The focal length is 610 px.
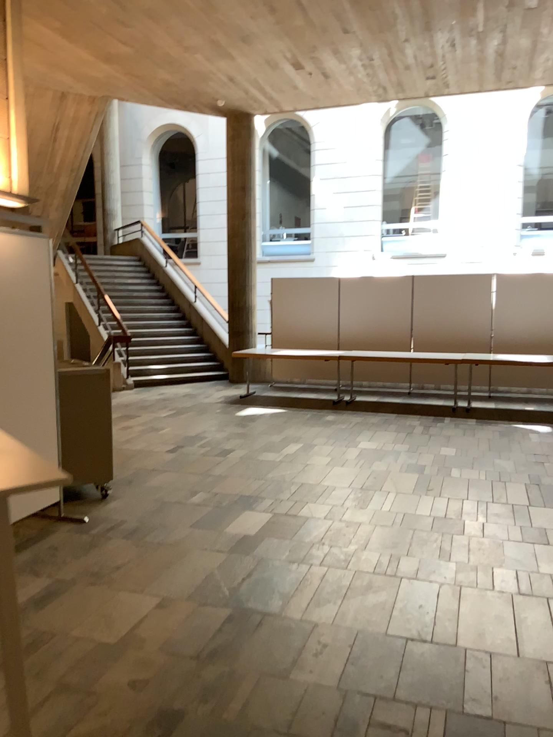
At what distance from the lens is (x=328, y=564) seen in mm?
3516

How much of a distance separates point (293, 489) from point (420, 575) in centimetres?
156

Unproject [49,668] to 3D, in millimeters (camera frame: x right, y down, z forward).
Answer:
(-934, 1270, 2533)

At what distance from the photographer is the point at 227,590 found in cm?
320

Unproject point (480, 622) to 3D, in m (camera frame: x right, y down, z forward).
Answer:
(0.97, 1.23, 2.88)

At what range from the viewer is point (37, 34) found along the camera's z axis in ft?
13.5

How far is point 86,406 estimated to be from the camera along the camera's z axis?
446 centimetres

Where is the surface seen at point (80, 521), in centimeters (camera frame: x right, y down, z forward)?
(-132, 109, 415)

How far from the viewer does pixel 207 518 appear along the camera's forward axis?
419 cm

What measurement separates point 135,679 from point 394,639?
1.13 meters

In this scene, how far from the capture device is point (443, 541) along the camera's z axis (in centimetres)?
383

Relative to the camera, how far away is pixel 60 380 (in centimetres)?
425

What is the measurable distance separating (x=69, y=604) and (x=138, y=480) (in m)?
1.87

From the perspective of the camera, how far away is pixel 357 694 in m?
2.36

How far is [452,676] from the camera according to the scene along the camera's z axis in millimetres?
2461

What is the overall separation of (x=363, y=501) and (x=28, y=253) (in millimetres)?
2861

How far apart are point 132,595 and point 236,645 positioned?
721 millimetres
